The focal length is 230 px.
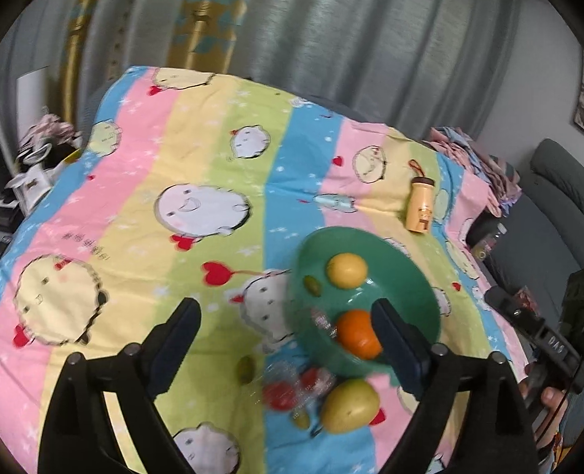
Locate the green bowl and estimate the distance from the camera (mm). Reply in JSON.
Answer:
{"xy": [421, 278], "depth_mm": 298}

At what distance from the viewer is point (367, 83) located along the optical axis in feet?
2.608

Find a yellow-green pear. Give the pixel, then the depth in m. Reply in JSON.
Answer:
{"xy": [349, 405], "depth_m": 0.167}

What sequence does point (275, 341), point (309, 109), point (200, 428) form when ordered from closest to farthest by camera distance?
1. point (200, 428)
2. point (275, 341)
3. point (309, 109)

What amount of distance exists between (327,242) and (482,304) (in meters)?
0.487

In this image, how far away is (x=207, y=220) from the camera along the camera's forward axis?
361 millimetres

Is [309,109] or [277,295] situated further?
[309,109]

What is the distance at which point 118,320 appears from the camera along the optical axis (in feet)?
0.636

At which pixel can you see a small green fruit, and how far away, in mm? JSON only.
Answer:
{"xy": [312, 284], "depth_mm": 313}

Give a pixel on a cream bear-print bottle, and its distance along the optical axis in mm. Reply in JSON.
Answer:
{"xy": [421, 208], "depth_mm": 510}

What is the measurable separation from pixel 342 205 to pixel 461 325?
38.3 cm

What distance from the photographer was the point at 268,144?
1.515ft

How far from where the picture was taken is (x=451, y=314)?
358mm

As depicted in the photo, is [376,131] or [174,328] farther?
[376,131]

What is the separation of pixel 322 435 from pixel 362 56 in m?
1.095

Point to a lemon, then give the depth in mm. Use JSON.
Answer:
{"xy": [347, 270], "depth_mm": 314}

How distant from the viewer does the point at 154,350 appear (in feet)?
0.217

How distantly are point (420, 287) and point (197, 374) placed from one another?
12.05 inches

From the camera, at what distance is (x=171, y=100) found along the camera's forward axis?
37.8 centimetres

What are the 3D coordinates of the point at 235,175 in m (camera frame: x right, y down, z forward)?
(-0.119, -0.131, 0.474)

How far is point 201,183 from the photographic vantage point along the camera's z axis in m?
0.439

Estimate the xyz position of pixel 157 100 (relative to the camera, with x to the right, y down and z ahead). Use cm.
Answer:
(-28.0, -28.8, 36.7)
